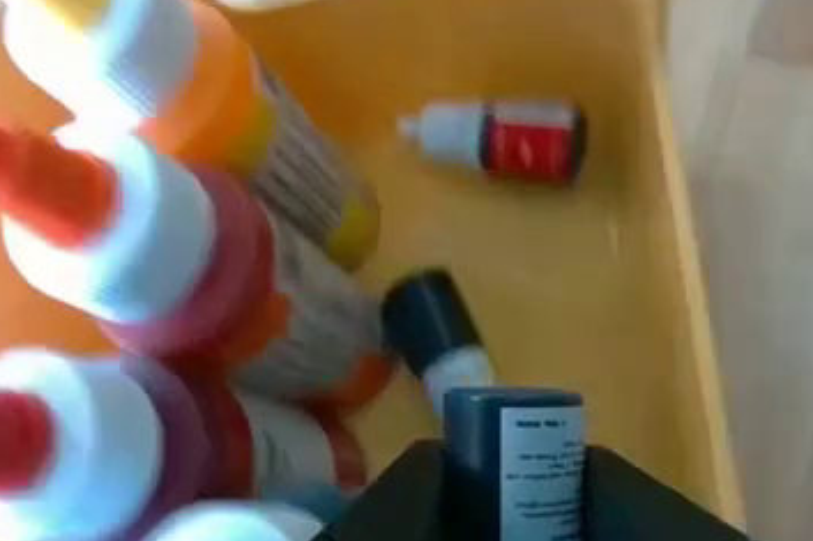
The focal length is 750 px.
finger alignment to the orange rectangular plastic tray at (625, 279)	3.1 centimeters to the right, 1.1 centimeters up.
axial distance tip to the orange rectangular plastic tray at (625, 279)	8.2 centimeters.
